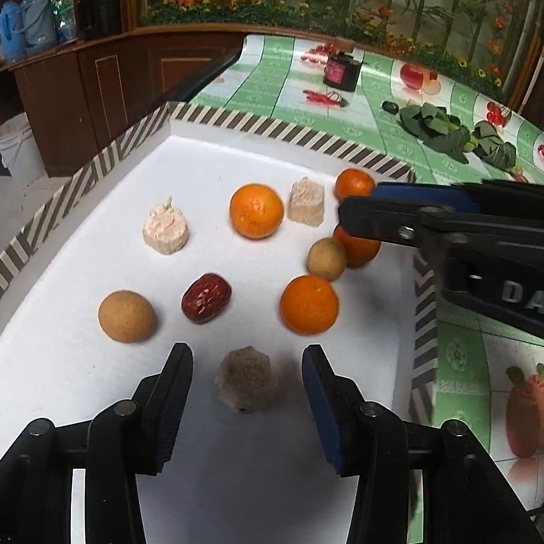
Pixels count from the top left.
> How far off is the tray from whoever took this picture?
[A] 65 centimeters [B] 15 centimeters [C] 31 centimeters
B
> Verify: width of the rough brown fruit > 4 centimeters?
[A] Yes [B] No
B
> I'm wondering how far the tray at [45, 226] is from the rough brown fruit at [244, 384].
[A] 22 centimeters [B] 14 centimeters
B
